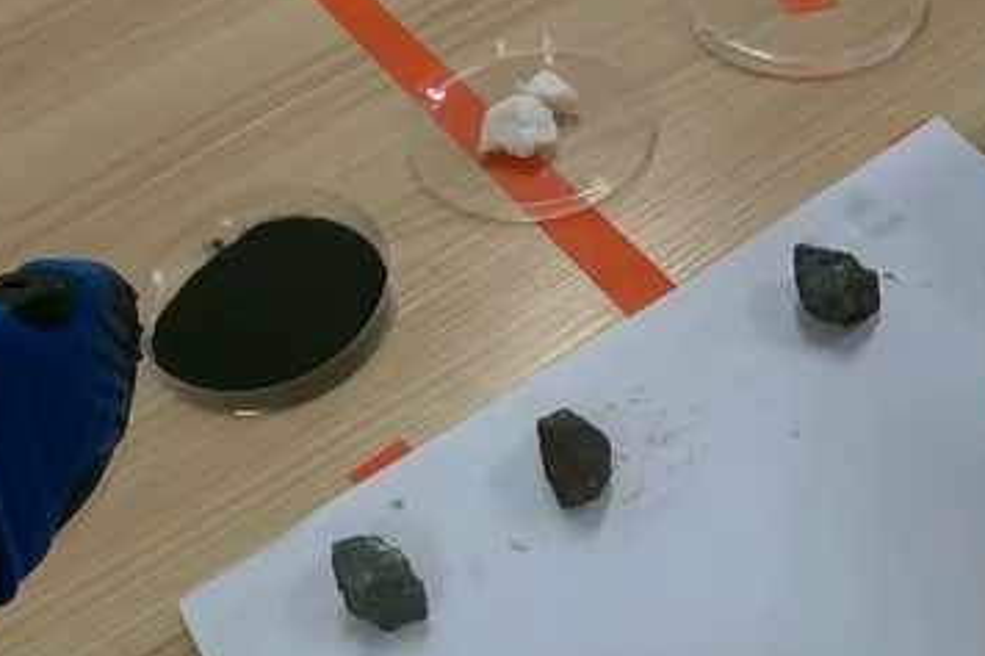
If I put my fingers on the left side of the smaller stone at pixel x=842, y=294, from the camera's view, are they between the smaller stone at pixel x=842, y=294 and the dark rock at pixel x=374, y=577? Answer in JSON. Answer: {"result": "yes"}
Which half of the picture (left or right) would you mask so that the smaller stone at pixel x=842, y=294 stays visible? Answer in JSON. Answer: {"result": "left"}
